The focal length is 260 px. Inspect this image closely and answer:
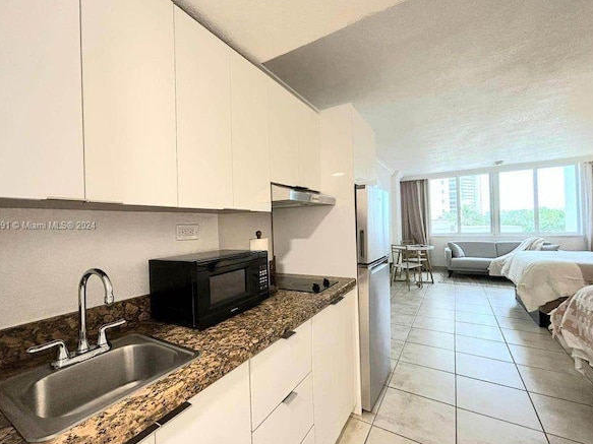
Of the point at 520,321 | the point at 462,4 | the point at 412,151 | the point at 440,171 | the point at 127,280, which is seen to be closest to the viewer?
the point at 127,280

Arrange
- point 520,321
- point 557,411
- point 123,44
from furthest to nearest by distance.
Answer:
point 520,321 > point 557,411 > point 123,44

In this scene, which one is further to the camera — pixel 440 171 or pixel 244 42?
pixel 440 171

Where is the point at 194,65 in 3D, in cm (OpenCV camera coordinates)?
(-40, -62, 104)

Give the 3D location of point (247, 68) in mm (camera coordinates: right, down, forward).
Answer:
(-244, -759, 1315)

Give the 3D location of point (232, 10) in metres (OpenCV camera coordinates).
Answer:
(-0.28, -0.91, 1.14)

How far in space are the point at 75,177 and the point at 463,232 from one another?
7.67 meters

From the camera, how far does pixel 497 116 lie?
10.1 feet

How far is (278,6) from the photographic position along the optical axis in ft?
3.69

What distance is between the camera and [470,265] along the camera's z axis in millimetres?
5658

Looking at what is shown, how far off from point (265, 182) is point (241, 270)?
480 mm

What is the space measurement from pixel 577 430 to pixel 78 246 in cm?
287

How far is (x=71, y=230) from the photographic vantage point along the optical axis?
1006 mm

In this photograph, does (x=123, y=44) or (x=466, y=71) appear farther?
(x=466, y=71)

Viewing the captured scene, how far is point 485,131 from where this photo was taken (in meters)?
3.62

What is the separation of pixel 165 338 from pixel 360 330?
1284 millimetres

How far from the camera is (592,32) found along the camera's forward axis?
5.54 ft

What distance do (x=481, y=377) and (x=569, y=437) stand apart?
0.63m

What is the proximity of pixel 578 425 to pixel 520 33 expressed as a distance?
2429 mm

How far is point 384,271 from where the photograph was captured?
212cm

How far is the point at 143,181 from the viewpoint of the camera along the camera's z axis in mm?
870

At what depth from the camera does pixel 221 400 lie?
78 centimetres

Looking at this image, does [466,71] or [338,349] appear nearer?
[338,349]
